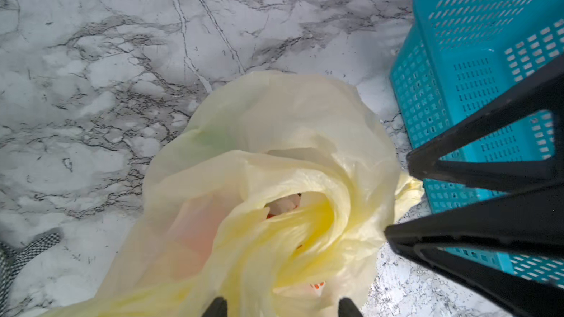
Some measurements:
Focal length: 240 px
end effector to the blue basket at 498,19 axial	0.303 m.
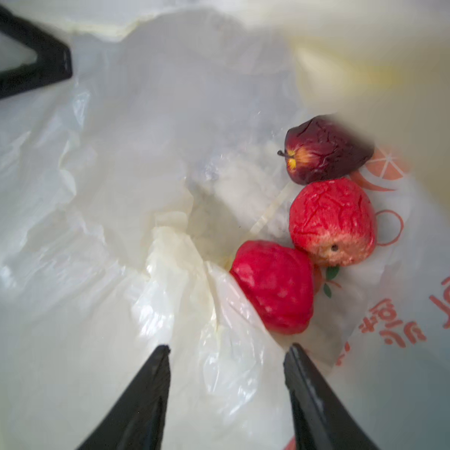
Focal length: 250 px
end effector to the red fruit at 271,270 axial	0.088 m.
